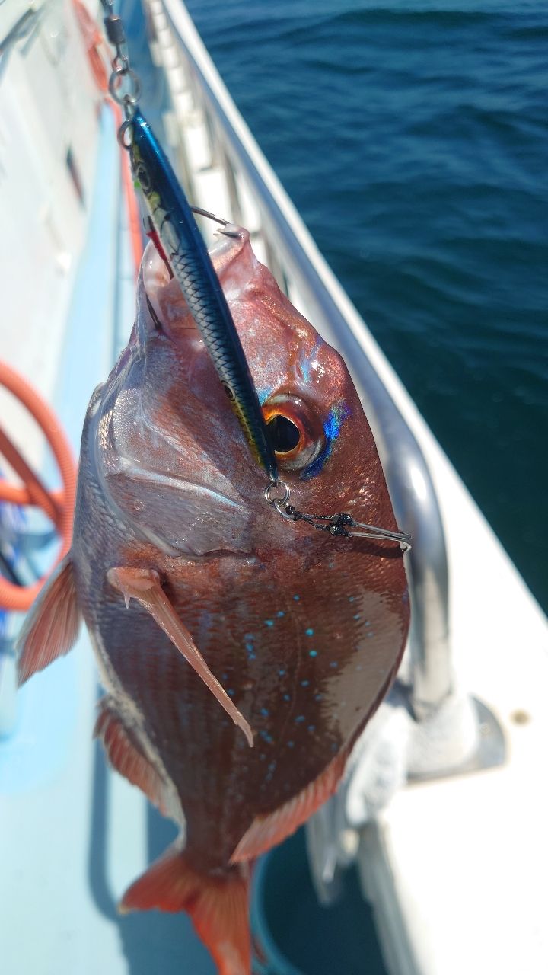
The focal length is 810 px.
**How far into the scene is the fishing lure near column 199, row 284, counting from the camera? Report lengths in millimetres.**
189 mm

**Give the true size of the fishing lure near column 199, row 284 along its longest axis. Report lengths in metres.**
0.092 m

